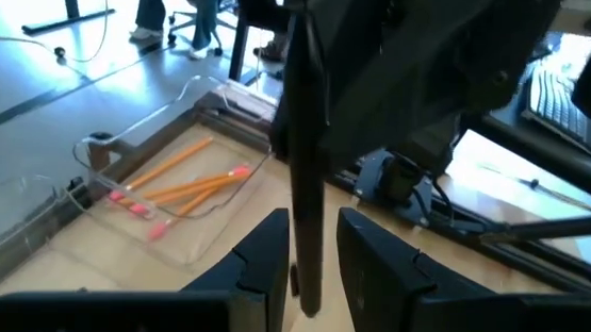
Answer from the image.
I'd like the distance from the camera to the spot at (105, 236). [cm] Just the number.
40.0

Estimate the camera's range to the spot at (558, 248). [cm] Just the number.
58.5

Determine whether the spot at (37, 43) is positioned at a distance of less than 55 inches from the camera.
No.

